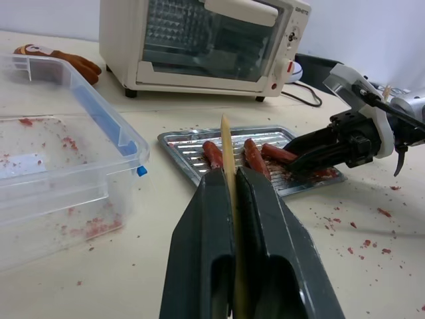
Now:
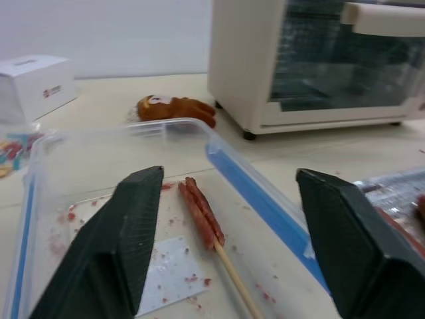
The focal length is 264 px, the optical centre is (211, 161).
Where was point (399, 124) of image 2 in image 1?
[262, 100]
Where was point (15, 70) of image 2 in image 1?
out of view
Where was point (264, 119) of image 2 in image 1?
[139, 77]
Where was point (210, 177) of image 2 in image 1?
[80, 118]
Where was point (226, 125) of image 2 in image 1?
[111, 84]
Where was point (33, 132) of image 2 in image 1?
out of view
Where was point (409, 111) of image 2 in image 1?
[265, 88]
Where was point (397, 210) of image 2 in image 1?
hidden
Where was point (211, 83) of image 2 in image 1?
[101, 45]
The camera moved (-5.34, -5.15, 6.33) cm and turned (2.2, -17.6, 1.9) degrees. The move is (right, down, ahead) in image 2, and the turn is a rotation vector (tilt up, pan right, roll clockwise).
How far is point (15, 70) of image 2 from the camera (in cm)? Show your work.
In image 1: out of view, so can't triangulate
Depth by eye ~ 36.1 cm
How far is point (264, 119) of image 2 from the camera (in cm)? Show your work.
In image 1: (139, 77)
Lens distortion: small
Without the rotation = (139, 77) rotated by (-2.2, 17.6, -1.9) degrees = (220, 92)
Disparity in x = 220 - 264 = -44 px
Pixels from centre = 220 - 211 = 9 px
Depth = (focal length * move right - pixels from centre * move ahead) / disparity = (264 * (-5.34) - 9 * 6.33) / (-44) = (-1409.76 - 56.97) / (-44) = -1466.73 / (-44) = 33.3 cm
